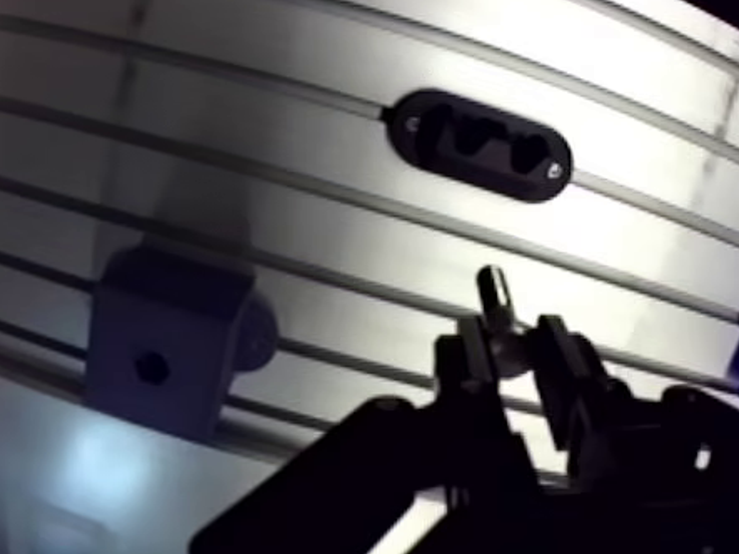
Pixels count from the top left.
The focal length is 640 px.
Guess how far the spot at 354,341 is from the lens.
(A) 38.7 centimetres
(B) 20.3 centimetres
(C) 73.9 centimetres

(A)

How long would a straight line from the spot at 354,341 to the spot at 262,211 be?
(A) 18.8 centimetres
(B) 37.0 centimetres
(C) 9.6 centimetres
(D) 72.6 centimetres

(C)

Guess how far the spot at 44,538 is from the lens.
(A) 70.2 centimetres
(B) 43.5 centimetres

(B)

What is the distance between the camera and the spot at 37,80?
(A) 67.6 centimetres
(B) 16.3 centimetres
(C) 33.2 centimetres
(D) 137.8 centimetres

(C)

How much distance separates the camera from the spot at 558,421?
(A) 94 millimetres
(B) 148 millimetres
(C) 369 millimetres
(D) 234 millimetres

(B)

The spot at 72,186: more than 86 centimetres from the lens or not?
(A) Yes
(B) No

(B)

